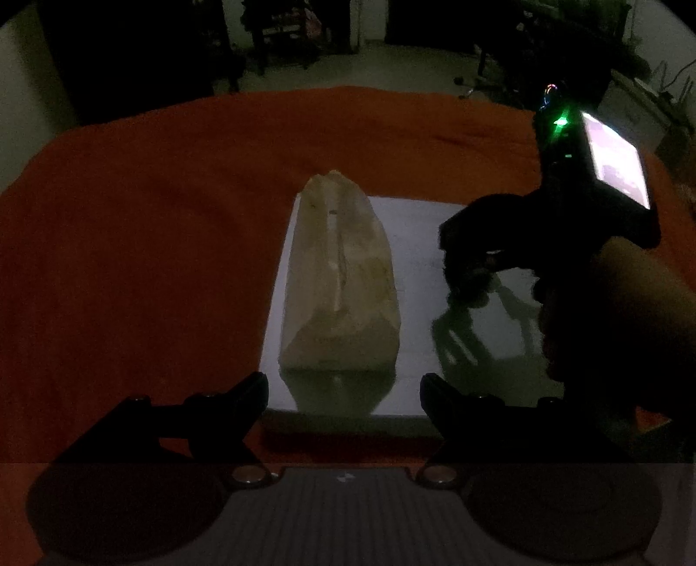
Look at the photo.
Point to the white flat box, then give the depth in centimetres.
<417, 227>, 33.3 cm

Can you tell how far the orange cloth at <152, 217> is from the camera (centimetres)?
39.3

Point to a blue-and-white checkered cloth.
not found

